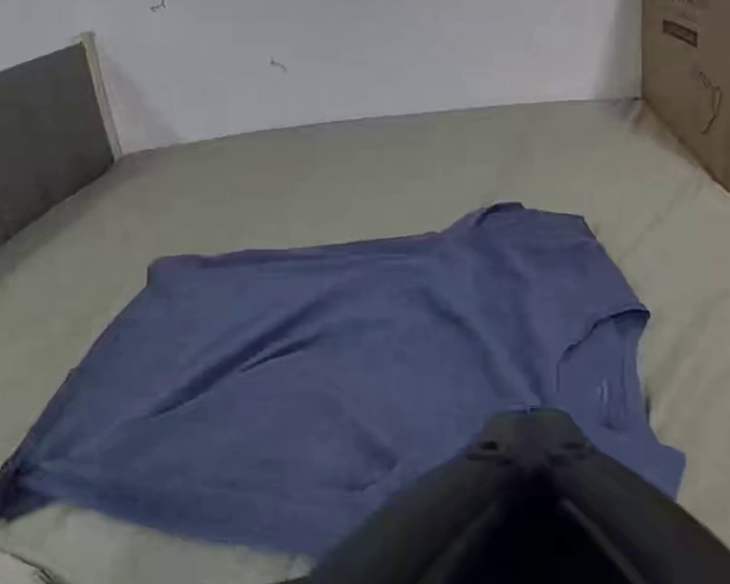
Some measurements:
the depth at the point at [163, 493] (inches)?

16.8 in

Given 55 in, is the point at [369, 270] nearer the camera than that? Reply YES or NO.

YES

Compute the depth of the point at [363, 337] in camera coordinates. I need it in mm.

564 mm

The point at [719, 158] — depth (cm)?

68.4 cm

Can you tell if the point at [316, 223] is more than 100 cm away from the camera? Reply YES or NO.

NO

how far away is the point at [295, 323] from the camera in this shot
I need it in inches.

23.8 in

